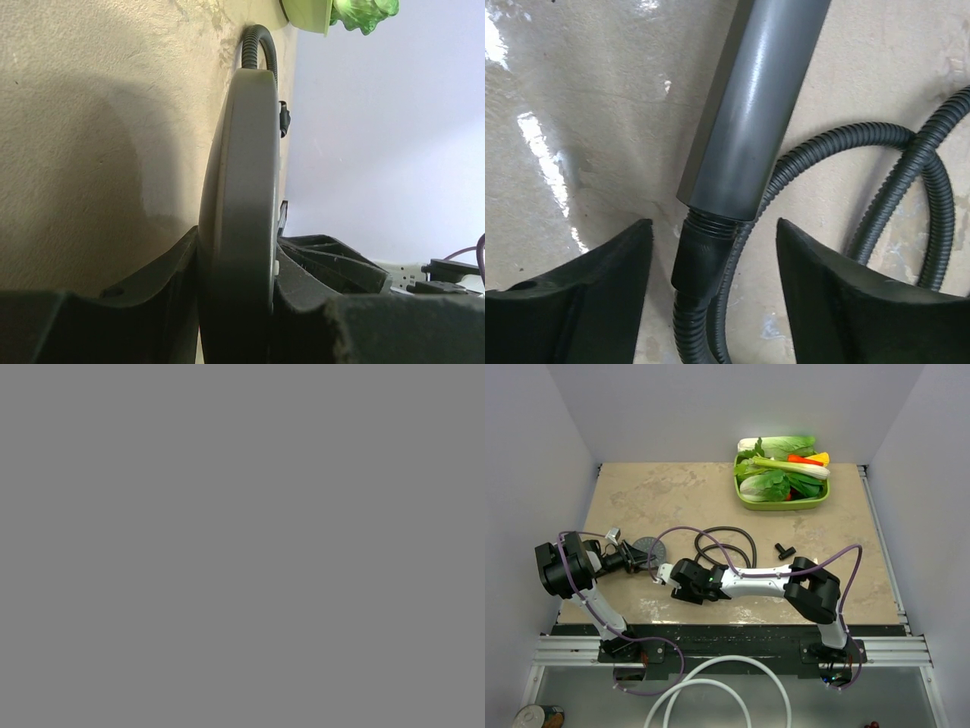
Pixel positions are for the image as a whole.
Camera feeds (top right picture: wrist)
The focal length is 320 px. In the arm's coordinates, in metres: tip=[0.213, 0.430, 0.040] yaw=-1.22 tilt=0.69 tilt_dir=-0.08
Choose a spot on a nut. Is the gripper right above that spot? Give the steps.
Nut: pixel (700, 263)
Going straight down, the gripper lands at: (713, 225)
Offset right in the picture ≈ -0.013 m
Offset up in the picture ≈ -0.004 m
Picture right, in the arm's axes = (cos(yaw), sin(yaw)) = (cos(-1.22), sin(-1.22)) = (0.344, -0.939)
Picture up, in the arm's axes = (-sin(yaw), cos(yaw)) = (0.939, 0.344)
Move = offset right · picture right + offset up · picture up = -0.013 · (0.344, -0.939) + (-0.004) · (0.939, 0.344) = (-0.008, 0.011) m
Goal = tip + move = (0.213, 0.430) + (-0.008, 0.011) = (0.205, 0.441) m
Length of the move = √((-0.008)² + 0.011²) = 0.014 m
Lined up (within 0.02 m)? 0.014 < 0.02, so yes
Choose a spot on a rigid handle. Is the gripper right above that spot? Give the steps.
Rigid handle: pixel (764, 83)
Going straight down, the gripper lands at: (713, 225)
Offset right in the picture ≈ 0.009 m
Offset up in the picture ≈ 0.062 m
Picture right, in the arm's axes = (cos(yaw), sin(yaw)) = (cos(-1.22), sin(-1.22)) = (0.344, -0.939)
Picture up, in the arm's axes = (-sin(yaw), cos(yaw)) = (0.939, 0.344)
Move = offset right · picture right + offset up · picture up = 0.009 · (0.344, -0.939) + 0.062 · (0.939, 0.344) = (0.061, 0.013) m
Goal = tip + move = (0.213, 0.430) + (0.061, 0.013) = (0.274, 0.443) m
Length of the move = √(0.061² + 0.013²) = 0.062 m
Lined up (within 0.02 m)? 0.062 ≥ 0.02, so no
